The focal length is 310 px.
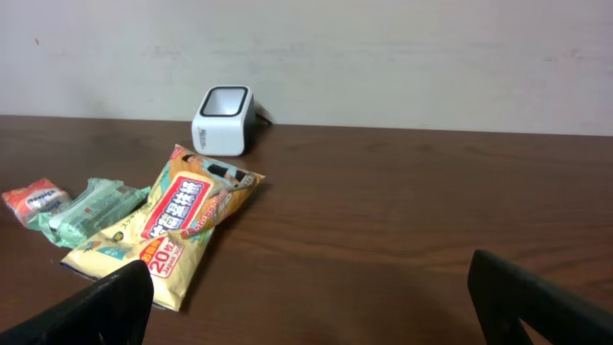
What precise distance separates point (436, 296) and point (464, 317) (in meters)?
0.026

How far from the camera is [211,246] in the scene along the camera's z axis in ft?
1.116

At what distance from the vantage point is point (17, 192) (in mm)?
391

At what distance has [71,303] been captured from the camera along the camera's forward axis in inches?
2.60

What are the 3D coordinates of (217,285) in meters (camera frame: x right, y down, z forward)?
(-0.082, 0.109, 0.297)

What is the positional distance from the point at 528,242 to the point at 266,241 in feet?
0.911

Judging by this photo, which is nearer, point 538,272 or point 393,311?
point 393,311

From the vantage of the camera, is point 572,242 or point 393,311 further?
point 572,242

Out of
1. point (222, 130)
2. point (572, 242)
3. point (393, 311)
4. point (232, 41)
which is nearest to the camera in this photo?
point (393, 311)

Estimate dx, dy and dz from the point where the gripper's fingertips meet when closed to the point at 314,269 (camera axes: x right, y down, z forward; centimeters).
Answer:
(1.1, 6.3, 21.3)

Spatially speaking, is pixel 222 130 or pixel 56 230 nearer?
pixel 56 230

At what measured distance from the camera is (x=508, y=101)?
0.527m

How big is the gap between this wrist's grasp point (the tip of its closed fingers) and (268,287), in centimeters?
21.3

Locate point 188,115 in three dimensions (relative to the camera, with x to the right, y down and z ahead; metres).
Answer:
(-0.246, -0.118, 0.660)

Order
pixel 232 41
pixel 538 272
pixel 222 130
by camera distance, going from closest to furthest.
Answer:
pixel 538 272, pixel 222 130, pixel 232 41

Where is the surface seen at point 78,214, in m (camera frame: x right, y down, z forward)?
(-0.249, 0.047, 0.340)

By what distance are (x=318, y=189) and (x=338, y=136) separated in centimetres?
17.4

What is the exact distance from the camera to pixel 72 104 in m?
0.699

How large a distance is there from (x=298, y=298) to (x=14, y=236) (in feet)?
1.155

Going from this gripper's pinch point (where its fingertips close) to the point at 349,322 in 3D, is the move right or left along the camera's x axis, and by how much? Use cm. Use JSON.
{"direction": "right", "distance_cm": 3.8}

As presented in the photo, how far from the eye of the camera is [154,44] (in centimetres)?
59.1

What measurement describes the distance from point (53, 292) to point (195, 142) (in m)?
0.279

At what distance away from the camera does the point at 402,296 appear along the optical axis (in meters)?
0.277

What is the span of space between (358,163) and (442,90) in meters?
0.210

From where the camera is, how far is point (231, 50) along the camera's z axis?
0.570 metres

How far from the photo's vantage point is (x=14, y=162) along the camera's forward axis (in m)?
0.530

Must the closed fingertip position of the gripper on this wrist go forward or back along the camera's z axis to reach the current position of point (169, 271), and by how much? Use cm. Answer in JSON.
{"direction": "forward", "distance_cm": 17.4}
